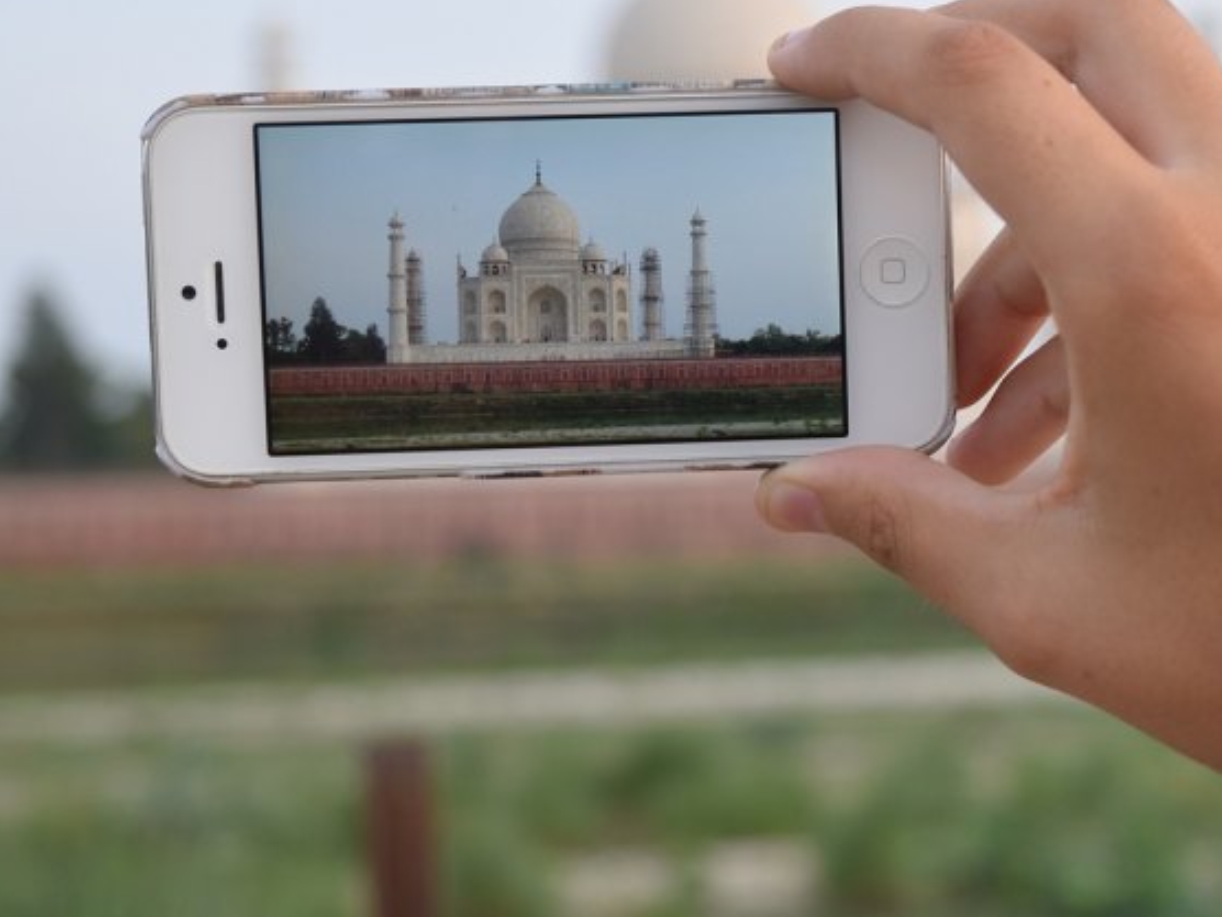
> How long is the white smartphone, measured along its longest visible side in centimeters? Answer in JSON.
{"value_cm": 12.4}
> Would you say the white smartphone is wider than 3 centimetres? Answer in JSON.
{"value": true}
